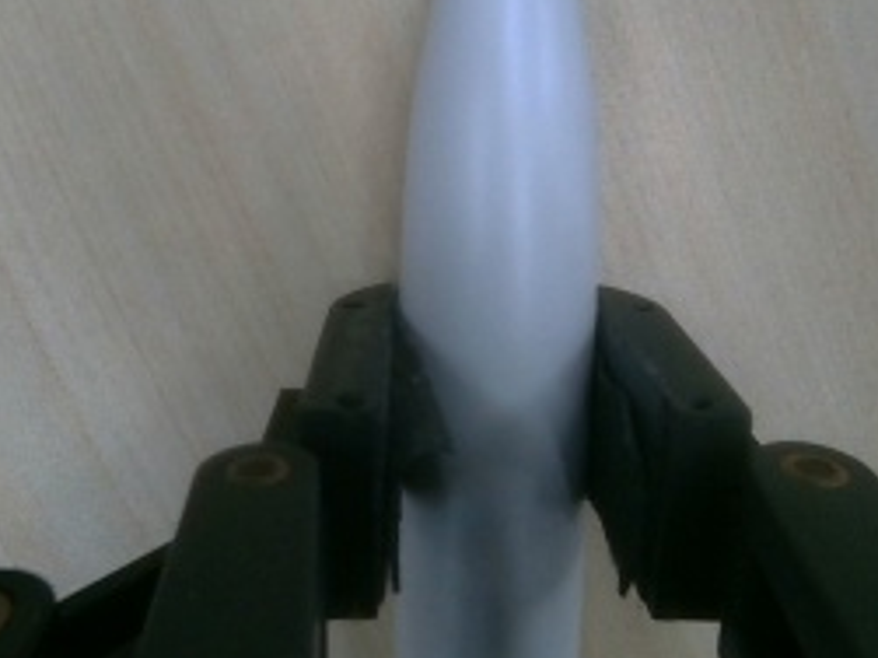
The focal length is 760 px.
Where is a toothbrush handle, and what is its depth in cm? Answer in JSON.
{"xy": [494, 257], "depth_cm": 8.2}
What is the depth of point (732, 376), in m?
0.116
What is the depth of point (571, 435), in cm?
8.7
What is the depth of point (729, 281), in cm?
11.3
